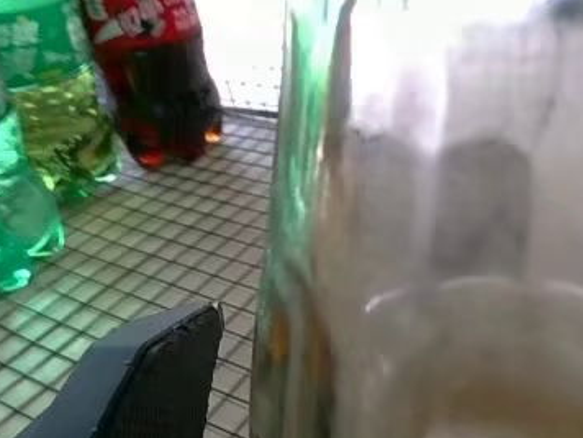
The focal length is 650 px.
in the picture how much farther away the surface at column 251, row 115 is than the surface at column 7, row 323
a. 6.1 in
b. 12.0 in
Answer:
a
How far from the camera would you say the surface at column 194, row 432 is?
a. 1.6 in
b. 0.8 in
c. 3.3 in
Answer:
c
What is the true 3D distance from the surface at column 133, row 269 to the surface at column 251, row 115?
a. 6.5 in
b. 3.3 in
c. 13.0 in
d. 1.6 in
Answer:
a
How far from the surface at column 174, row 365 is the surface at column 194, row 432 in inches?
Answer:
0.4 in.
checking depth order, the surface at column 174, row 365 or the surface at column 133, row 269 nearer the camera?
a. the surface at column 174, row 365
b. the surface at column 133, row 269
Answer:
a
Estimate, in the real 3D scene, the distance from the surface at column 7, row 323 to the surface at column 33, row 397.
a. 2.1 in
b. 3.9 in
c. 1.1 in
Answer:
a
For this image, is the surface at column 17, row 314 less than 7 in away from the camera?
a. Yes
b. No
Answer:
b
Checking: how far is the surface at column 33, row 397 from my camera right now?
a. 6.3 in
b. 9.4 in
Answer:
b
